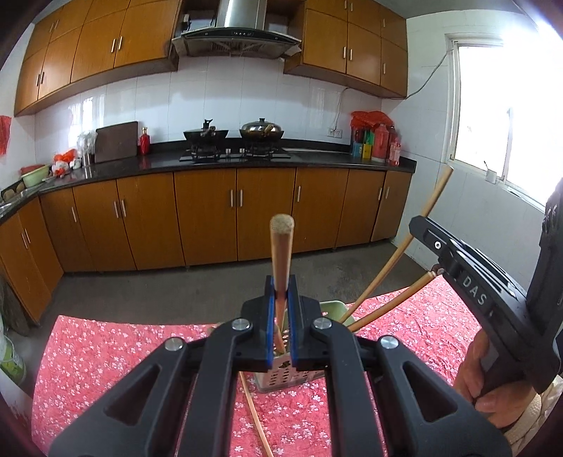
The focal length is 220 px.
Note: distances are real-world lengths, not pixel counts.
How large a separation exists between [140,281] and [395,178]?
2.142m

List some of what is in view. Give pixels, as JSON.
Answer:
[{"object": "round wooden chopstick", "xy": [280, 253]}]

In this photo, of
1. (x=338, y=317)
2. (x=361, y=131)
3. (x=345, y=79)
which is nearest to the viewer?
(x=338, y=317)

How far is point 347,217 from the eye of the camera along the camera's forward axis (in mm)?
1646

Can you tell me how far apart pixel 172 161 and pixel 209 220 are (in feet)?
1.447

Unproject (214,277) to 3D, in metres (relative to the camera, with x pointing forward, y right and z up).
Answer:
(1.410, -0.456, -0.328)

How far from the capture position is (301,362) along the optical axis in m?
0.067

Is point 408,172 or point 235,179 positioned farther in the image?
point 408,172

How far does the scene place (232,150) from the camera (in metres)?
1.378

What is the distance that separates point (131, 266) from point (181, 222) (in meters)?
0.535

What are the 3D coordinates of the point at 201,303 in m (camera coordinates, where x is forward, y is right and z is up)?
(1.188, -0.474, -0.442)

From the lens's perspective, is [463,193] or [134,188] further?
[463,193]

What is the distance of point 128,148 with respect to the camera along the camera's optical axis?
1295 millimetres

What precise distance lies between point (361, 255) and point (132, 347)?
1.798 meters

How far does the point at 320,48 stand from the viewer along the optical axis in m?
1.140

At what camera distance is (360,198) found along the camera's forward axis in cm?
159.7

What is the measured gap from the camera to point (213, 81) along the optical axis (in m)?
1.350

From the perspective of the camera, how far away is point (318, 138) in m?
1.845
